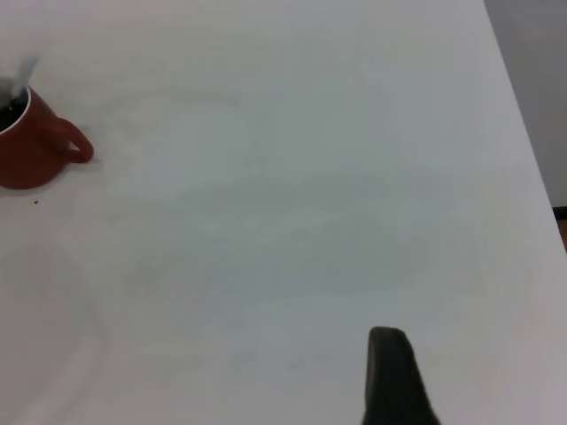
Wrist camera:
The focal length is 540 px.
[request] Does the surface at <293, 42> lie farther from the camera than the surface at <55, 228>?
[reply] Yep
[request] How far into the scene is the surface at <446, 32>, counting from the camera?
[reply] The estimated depth of the surface at <446, 32> from the camera is 65.7 cm.
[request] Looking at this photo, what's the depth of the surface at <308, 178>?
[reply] Relative to the camera, the surface at <308, 178> sits at a depth of 56.5 cm.
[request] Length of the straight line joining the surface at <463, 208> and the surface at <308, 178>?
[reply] In the real scene, the surface at <463, 208> and the surface at <308, 178> are separated by 15.8 cm, point to point.
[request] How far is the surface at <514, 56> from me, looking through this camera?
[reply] Looking through the camera, the surface at <514, 56> is about 78.5 cm away.
